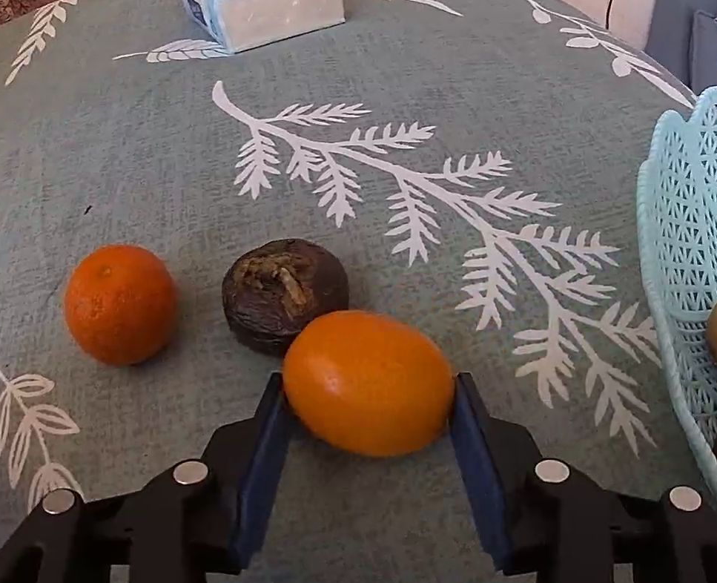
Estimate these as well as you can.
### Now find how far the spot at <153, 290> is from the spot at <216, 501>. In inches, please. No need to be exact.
I'd say 3 inches.

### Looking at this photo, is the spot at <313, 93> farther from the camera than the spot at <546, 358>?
yes

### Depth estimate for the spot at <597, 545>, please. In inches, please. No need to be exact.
2 inches.

